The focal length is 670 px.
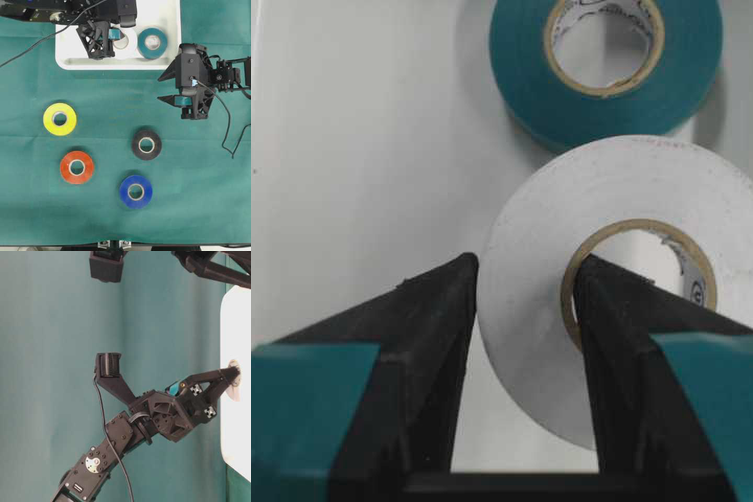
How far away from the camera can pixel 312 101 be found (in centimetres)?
23.5

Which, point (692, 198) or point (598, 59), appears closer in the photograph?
point (692, 198)

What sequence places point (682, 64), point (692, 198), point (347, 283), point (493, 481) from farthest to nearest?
point (347, 283), point (682, 64), point (692, 198), point (493, 481)

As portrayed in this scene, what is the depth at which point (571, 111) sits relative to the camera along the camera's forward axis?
0.210m

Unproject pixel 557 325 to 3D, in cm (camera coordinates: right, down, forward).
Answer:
(1.3, 1.7, 15.5)

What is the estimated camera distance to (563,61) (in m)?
0.222

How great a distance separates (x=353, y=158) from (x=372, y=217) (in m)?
0.022

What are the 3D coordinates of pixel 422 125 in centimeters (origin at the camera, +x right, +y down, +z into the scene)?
(-2.8, -4.3, 22.9)

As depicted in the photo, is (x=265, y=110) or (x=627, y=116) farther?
(x=265, y=110)

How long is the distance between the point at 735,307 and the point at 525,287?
4.9 cm

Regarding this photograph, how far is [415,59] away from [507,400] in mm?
121

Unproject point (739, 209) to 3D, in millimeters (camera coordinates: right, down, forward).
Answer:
(55, -10, 153)

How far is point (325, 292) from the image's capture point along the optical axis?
0.757ft

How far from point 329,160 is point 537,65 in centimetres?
7.9

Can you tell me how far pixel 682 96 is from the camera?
20.6 centimetres

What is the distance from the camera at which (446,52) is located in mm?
229

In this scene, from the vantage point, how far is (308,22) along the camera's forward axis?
0.236 metres

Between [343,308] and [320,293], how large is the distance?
0.010 meters

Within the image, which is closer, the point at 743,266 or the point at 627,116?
the point at 743,266

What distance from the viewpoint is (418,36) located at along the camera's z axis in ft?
0.758

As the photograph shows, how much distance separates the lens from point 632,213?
15.4 centimetres

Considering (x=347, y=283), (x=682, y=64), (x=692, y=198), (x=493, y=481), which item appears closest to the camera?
(x=493, y=481)

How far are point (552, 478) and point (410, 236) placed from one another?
16.2 cm
